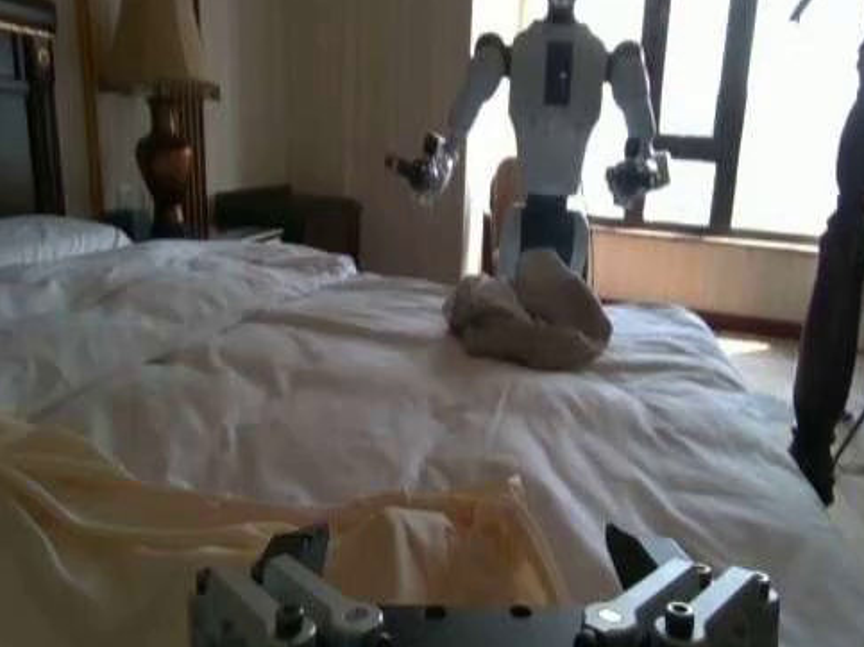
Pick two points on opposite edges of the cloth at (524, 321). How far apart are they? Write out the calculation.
Actual size ≈ 28.7 cm
Edges: (465, 347), (592, 292)
Apparent size = √((592 - 465)² + (347 - 292)²) = 138 px
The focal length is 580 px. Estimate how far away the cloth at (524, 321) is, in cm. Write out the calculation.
Depth = focal length · actual size / apparent size = 580 · 28.7 / 138 = 120.6 cm
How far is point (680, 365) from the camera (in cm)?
112.2
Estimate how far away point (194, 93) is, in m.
2.25
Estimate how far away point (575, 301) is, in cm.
124.6
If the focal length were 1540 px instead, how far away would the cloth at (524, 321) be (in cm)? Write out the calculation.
Depth = focal length · actual size / apparent size = 1540 · 28.7 / 138 = 320.3 cm
